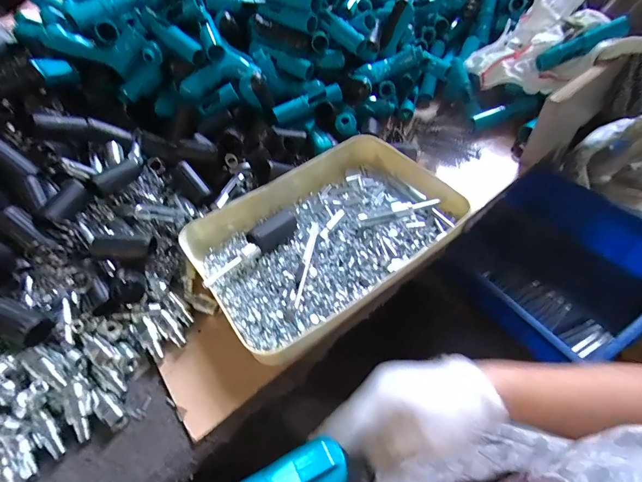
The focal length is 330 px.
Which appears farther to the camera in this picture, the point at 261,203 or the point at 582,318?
the point at 582,318

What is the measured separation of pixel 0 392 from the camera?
12.75 inches

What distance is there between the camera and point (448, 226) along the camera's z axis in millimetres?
429

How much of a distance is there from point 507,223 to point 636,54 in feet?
1.252

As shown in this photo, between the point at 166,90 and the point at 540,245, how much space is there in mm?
854

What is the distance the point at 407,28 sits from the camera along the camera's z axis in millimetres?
646

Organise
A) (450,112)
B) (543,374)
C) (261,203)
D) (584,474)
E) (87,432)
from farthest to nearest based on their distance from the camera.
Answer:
(450,112) > (261,203) > (87,432) > (543,374) > (584,474)

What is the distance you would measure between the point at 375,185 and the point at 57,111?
489 millimetres

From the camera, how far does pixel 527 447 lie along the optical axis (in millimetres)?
367

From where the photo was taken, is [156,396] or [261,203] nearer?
[156,396]

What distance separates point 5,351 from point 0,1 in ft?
4.159

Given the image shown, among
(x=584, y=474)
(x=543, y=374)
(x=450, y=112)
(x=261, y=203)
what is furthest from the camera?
(x=450, y=112)

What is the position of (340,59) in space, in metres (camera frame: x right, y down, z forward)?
(0.036, -0.328, 0.600)

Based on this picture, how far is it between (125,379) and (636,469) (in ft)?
1.414

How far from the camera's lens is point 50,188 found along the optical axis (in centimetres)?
45.2

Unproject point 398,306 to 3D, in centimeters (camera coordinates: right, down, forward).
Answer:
(16.5, 13.9, 70.8)

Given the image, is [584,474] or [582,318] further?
[582,318]

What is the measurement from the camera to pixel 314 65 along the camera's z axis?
58.7cm

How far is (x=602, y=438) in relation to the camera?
0.242 meters

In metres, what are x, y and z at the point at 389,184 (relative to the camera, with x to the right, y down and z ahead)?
(0.104, -0.086, 0.507)

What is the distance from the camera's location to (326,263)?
391 mm

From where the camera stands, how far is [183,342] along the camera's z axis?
0.375 metres

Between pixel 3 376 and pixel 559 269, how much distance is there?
100.6 centimetres
